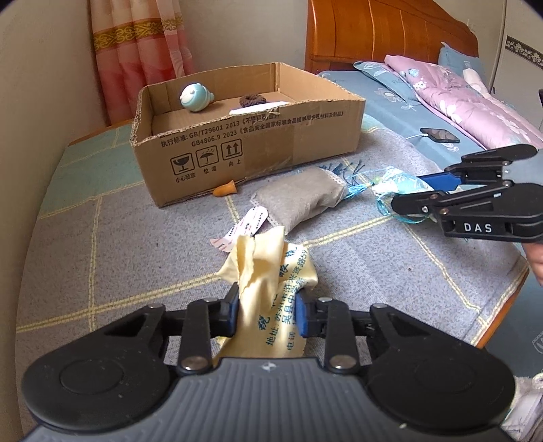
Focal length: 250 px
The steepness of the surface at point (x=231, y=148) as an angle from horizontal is 90 degrees.
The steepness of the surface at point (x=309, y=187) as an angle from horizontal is 10 degrees.
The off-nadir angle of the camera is 42 degrees.
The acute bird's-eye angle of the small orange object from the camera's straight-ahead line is 79 degrees.
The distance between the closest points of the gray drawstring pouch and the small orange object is 0.018 m.
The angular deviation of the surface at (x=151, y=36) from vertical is 4 degrees.
